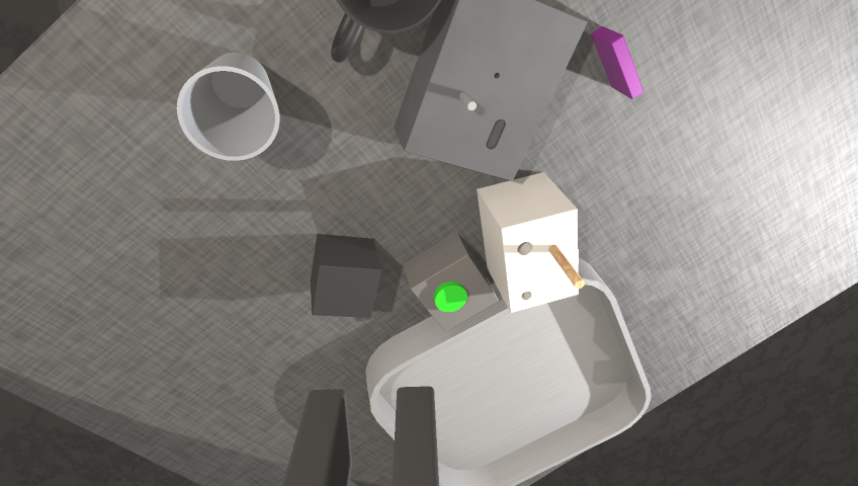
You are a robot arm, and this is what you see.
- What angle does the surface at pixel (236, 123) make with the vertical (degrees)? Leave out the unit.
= 7
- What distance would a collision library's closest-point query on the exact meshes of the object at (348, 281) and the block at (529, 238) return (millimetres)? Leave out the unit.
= 107
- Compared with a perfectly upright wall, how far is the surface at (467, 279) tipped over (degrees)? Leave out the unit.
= 89
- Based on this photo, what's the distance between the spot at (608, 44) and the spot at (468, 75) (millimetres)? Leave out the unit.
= 125
